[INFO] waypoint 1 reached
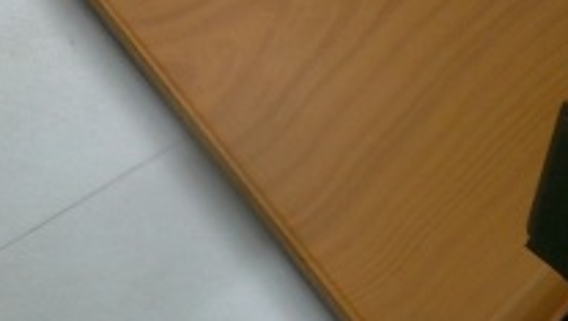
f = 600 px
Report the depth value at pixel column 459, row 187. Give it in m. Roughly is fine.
0.21
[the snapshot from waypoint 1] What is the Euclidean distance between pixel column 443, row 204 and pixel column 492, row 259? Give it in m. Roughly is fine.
0.02
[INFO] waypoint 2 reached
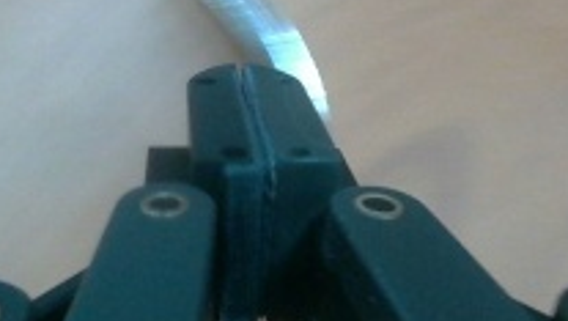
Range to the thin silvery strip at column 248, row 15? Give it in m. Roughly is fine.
0.13
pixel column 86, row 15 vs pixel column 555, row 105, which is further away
pixel column 555, row 105
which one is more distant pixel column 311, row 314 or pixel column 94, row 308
pixel column 311, row 314
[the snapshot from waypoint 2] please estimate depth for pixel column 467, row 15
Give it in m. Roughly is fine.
0.14
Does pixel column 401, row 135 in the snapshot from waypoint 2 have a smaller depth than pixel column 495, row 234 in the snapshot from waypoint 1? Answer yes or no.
yes
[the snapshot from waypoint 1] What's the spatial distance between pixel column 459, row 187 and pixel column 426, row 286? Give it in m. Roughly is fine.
0.04
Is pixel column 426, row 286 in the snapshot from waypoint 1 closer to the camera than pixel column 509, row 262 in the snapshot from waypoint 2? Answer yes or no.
no
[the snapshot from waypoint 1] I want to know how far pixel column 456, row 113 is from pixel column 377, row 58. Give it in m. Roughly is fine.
0.03
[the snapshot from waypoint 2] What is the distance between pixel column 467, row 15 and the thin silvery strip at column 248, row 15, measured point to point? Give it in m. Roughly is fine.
0.05
